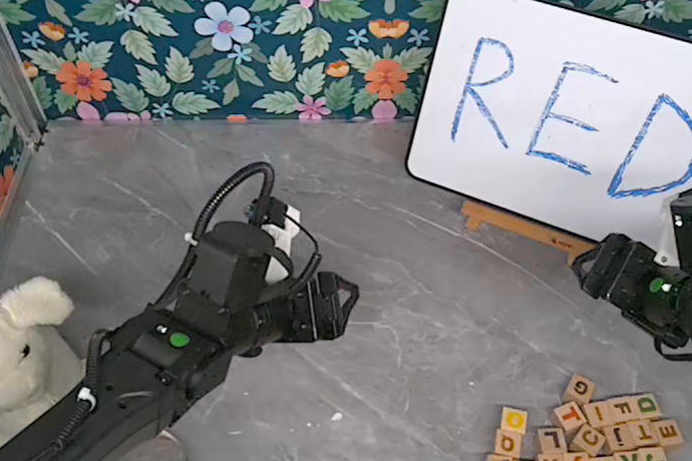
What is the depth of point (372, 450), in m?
0.890
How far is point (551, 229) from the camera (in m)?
1.029
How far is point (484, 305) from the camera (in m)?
1.013
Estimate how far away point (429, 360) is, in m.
0.960
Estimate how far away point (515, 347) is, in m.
0.973
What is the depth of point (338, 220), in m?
1.112
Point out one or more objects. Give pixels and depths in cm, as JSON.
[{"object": "wooden G letter block", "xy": [581, 386], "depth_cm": 90.6}]
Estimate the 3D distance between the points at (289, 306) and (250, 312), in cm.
5.3
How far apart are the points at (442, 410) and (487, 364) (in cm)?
9.0
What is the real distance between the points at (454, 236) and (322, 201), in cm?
20.7
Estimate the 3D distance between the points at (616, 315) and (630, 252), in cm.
35.2
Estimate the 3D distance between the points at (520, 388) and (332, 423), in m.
0.243
